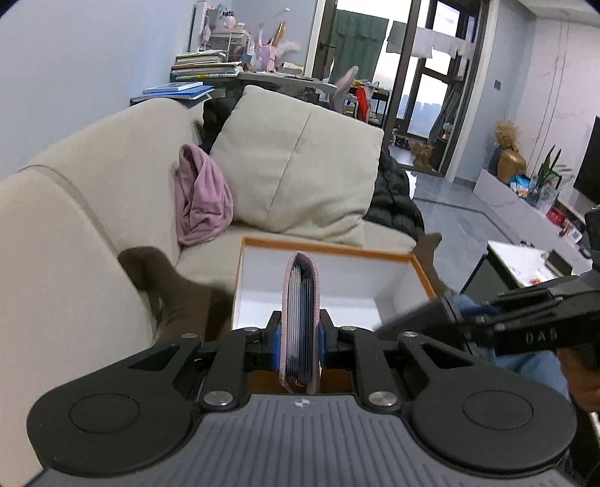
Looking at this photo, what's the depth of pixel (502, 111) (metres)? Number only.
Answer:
2.07
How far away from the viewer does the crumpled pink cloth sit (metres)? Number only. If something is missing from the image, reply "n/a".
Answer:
0.54
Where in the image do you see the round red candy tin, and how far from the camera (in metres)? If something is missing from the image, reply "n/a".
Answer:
n/a
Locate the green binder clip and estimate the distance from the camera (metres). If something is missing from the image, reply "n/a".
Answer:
n/a
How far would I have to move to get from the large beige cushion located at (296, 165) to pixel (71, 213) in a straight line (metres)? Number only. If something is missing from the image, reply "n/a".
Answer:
0.49
